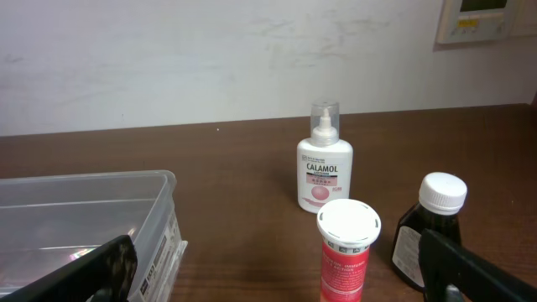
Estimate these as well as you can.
[INFO] fingertips → the container at (68, 212): 30.1 cm
[INFO] jaw tip to the dark bottle at (431, 215) distance: 17.6 cm
